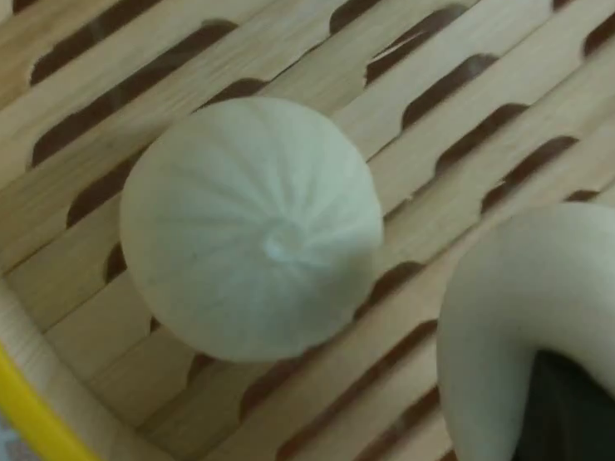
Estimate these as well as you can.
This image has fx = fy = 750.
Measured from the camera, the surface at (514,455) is 0.12m away.
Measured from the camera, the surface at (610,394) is 0.10m away.
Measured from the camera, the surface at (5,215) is 0.15m away.
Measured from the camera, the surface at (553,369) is 0.11m away.
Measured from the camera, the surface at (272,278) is 0.14m away.
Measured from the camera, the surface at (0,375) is 0.12m away.
